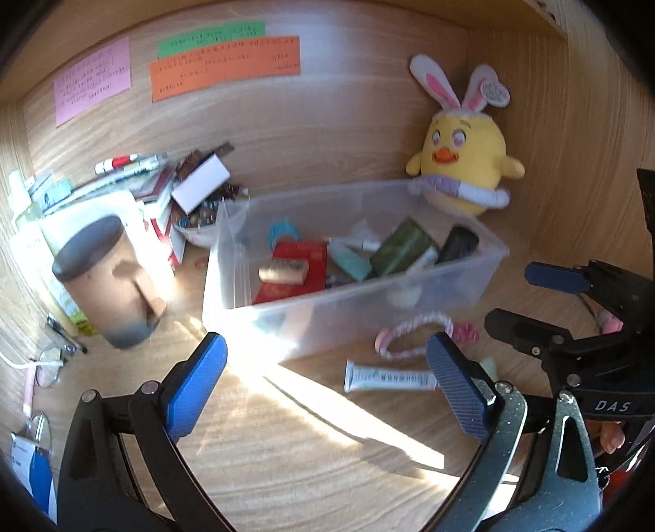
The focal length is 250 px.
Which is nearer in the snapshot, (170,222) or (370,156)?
(170,222)

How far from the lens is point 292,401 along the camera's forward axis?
0.563 ft

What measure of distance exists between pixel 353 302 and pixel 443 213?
18.5 cm

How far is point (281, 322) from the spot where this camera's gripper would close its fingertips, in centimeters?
4.2

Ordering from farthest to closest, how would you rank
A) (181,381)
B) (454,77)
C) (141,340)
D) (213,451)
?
(454,77)
(141,340)
(213,451)
(181,381)

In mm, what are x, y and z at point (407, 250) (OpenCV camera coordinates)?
(64, -11, 193)

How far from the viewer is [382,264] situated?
0.671ft

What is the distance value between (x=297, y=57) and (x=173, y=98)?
177mm

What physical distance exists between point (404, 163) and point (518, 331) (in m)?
0.396

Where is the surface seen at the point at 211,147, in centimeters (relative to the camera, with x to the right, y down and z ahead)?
(-16.4, -16.6, 30.0)

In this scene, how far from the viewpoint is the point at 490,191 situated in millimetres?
285

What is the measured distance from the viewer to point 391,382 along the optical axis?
17.0 cm

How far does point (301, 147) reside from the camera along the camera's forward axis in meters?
0.350

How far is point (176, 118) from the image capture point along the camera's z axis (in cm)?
25.4

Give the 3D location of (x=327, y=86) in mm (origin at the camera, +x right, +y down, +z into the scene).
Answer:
(0, -258, 299)

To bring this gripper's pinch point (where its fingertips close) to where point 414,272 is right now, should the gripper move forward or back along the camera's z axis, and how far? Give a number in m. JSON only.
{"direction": "forward", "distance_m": 0.038}

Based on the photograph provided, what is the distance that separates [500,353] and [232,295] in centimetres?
26.0

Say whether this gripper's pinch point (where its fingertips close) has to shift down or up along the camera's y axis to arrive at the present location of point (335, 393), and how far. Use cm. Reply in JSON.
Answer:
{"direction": "down", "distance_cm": 6.5}

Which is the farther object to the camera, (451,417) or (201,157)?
(201,157)

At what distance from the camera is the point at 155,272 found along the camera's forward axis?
0.253m

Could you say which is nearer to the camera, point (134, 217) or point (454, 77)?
point (134, 217)

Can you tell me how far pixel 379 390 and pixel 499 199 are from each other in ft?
0.964

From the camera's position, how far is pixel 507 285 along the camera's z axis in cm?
25.6

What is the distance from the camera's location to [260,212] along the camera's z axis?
270 millimetres

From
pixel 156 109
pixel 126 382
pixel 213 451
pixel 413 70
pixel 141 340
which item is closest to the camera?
pixel 213 451

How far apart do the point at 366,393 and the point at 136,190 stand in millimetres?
289

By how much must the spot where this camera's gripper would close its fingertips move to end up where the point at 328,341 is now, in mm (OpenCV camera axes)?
(1, 27, 66)
